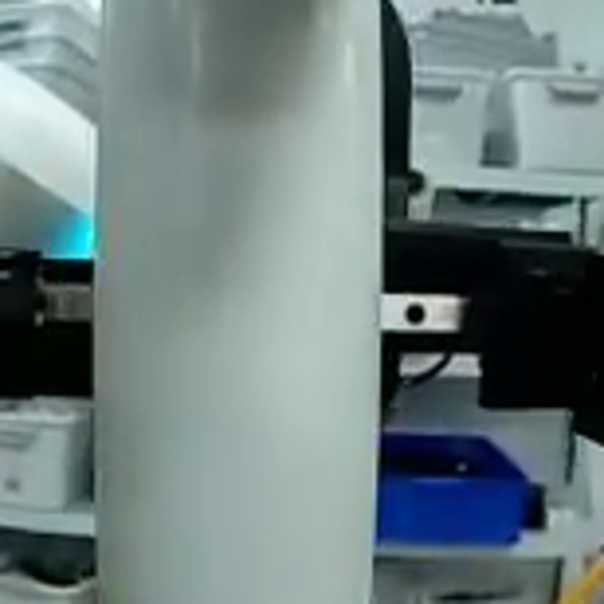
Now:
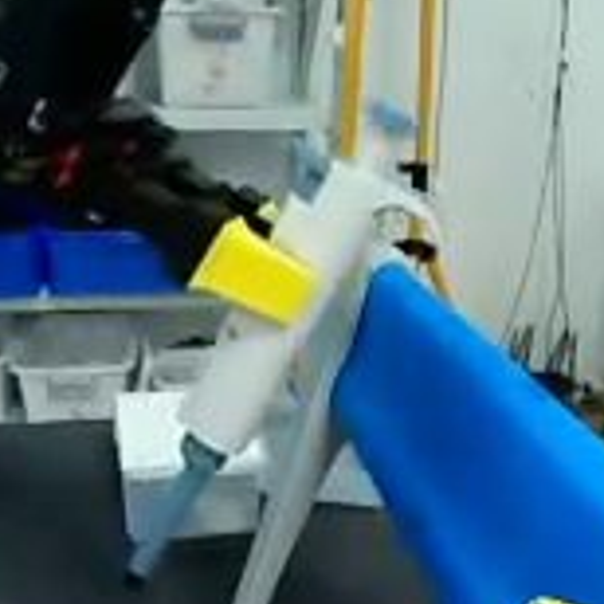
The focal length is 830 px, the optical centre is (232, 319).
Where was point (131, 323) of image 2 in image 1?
[407, 573]
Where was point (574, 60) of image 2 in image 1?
out of view
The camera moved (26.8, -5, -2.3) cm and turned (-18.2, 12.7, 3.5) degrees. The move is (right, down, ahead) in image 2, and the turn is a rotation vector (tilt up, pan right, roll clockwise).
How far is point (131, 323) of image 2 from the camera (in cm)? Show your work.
Same point in image 1: (407, 573)
Lens distortion: too large to triangulate
Estimated depth ≈ 228.2 cm
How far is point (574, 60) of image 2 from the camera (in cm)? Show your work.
Same point in image 1: out of view, so can't triangulate
Estimated depth ≈ 242.1 cm
